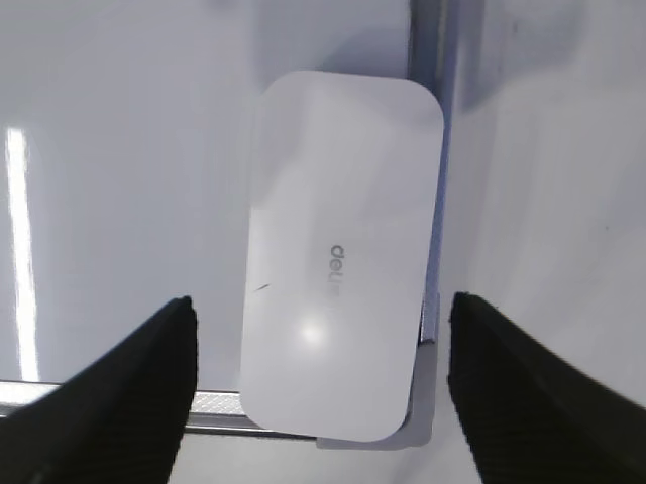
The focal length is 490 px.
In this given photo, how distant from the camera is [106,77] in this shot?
19.0 centimetres

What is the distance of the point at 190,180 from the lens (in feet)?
0.645

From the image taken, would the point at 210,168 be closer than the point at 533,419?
No

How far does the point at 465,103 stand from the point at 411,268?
0.075 meters

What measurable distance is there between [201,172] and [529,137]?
0.131m

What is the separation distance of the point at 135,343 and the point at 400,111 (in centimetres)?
10.7

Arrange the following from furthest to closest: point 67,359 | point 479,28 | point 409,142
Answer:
point 67,359 → point 479,28 → point 409,142

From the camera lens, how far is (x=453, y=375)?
116mm

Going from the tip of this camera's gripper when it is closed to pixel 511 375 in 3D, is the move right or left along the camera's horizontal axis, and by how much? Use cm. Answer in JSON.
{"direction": "right", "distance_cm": 3.3}

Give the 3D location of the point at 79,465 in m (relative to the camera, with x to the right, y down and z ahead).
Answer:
(-0.032, 0.032, 0.066)

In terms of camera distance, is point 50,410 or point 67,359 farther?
point 67,359

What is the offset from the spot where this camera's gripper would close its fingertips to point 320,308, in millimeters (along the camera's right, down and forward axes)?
(0, 4, 48)

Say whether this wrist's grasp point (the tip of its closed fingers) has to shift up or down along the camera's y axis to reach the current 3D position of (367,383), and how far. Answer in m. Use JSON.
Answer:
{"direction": "down", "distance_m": 0.032}

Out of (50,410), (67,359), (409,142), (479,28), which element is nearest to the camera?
(50,410)

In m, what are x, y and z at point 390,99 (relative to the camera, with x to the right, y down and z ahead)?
(0.021, -0.040, 0.161)

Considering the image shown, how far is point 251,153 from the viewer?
0.635 ft

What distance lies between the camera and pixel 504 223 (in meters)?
0.205

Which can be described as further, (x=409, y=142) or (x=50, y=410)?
(x=409, y=142)

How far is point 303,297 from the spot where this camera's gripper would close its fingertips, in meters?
0.048

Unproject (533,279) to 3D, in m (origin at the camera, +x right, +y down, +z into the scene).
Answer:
(0.088, 0.024, 0.209)

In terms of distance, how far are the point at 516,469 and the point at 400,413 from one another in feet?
0.323

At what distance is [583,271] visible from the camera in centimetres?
20.8

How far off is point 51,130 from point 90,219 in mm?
37

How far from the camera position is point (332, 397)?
17.9 cm

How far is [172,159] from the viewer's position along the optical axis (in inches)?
7.68

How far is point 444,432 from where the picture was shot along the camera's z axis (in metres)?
0.224
